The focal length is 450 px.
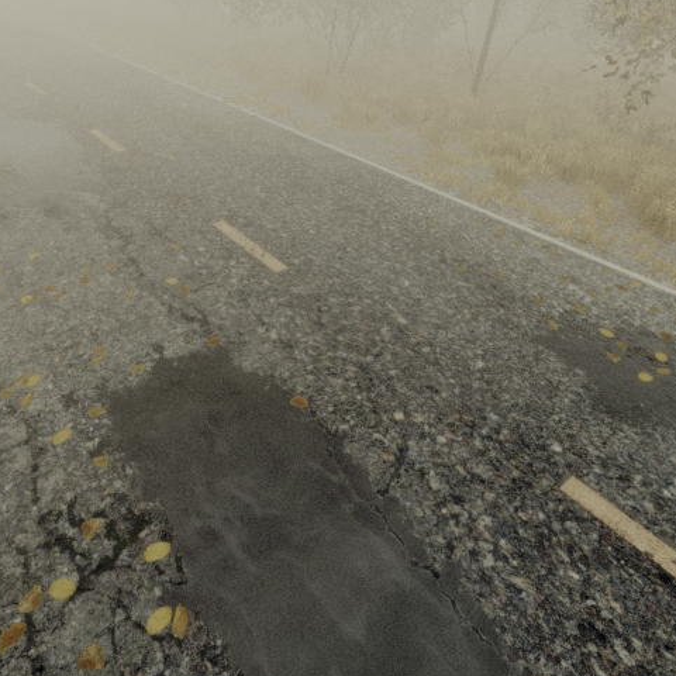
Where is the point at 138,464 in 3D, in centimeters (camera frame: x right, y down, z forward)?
(-145, 91, 324)

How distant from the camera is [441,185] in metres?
7.87

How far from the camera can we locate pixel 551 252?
5998 mm

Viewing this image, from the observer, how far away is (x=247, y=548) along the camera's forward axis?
9.25 feet

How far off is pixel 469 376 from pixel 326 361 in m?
1.28

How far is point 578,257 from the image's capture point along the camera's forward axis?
605 cm

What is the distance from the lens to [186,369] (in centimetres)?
394

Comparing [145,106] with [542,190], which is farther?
[145,106]

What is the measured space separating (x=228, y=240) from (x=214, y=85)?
32.9 ft

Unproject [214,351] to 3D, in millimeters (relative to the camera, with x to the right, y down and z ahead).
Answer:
(-1142, 120, 4123)

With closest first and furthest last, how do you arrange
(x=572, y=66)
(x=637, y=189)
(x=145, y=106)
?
(x=637, y=189) → (x=145, y=106) → (x=572, y=66)

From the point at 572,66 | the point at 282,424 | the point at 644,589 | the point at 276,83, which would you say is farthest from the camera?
the point at 572,66

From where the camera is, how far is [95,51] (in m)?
15.9

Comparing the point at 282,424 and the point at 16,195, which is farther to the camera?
the point at 16,195

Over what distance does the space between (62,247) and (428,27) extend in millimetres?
17705

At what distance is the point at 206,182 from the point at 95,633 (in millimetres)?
6206

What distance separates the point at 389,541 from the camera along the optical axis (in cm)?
288

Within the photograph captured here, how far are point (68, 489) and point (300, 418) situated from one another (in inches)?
66.7

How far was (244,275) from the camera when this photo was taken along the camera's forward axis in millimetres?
5088

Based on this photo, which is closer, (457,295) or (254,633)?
(254,633)

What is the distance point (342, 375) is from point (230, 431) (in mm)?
1082

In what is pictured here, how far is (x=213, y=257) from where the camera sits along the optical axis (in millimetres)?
5356

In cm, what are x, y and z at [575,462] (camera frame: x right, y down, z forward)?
(175, 92, 341)
